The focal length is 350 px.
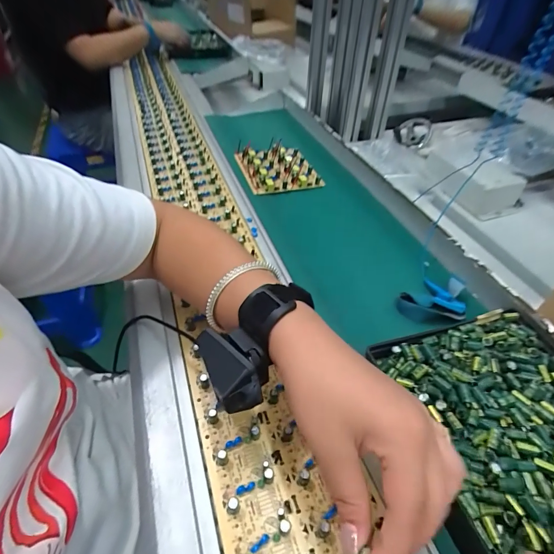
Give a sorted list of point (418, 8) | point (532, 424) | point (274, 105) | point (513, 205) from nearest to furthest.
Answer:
point (532, 424)
point (513, 205)
point (274, 105)
point (418, 8)

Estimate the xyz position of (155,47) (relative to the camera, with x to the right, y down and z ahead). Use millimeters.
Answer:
(-421, -797, 1213)

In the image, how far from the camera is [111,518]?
12.23 inches

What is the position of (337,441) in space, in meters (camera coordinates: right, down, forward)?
(0.033, 0.090, 0.191)

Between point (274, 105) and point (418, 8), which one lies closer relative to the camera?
point (274, 105)

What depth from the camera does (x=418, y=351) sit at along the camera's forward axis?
0.304 m

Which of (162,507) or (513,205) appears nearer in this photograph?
(162,507)

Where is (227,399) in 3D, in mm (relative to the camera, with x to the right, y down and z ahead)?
(-32, 79, 224)

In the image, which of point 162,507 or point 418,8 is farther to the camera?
point 418,8

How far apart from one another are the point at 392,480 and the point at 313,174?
492mm

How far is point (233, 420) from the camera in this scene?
306 mm

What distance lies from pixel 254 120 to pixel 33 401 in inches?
27.83

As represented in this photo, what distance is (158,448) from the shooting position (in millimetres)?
275

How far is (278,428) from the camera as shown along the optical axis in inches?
11.94

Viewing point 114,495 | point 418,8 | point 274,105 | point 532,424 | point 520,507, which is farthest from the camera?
point 418,8

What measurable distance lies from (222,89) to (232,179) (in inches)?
38.09

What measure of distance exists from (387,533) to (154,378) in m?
0.223

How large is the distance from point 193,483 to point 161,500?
0.94 inches

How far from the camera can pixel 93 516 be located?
298 mm

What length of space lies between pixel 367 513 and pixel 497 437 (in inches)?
5.46

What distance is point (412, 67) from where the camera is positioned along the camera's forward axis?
1.184 m

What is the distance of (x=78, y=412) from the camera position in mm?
344

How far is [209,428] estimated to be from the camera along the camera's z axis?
0.988ft
